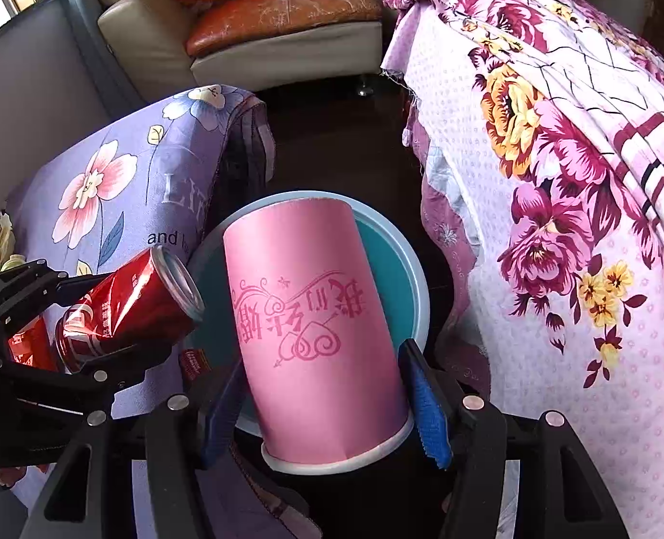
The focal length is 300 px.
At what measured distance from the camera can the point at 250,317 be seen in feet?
0.295

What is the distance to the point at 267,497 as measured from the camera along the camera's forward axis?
257mm

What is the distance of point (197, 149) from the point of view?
0.284m

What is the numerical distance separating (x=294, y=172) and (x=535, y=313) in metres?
0.809

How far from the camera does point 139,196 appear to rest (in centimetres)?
25.2

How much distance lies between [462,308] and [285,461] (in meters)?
0.363

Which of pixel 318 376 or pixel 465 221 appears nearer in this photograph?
pixel 318 376

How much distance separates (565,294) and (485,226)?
0.150m

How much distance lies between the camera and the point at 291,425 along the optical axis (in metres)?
0.077

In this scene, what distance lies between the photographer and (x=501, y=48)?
0.205 metres

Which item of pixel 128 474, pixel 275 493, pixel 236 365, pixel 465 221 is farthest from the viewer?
pixel 465 221

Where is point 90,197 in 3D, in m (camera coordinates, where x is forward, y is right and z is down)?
(0.269, -0.301, -0.091)

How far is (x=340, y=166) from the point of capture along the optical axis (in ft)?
2.881

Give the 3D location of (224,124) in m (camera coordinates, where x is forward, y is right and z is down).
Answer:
(0.347, -0.144, -0.197)

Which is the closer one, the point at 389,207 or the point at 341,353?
the point at 341,353

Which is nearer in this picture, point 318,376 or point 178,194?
point 318,376

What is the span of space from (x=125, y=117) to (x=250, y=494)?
1.761 ft

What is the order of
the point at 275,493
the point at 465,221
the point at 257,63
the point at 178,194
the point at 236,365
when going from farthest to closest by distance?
the point at 257,63
the point at 465,221
the point at 275,493
the point at 178,194
the point at 236,365

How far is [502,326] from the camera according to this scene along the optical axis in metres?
0.268

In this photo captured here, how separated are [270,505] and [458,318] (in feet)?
1.138

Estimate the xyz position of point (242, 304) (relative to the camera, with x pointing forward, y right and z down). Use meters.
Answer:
(0.093, -0.029, 0.011)

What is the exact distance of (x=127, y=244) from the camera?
229 millimetres

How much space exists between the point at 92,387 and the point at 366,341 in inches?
4.66
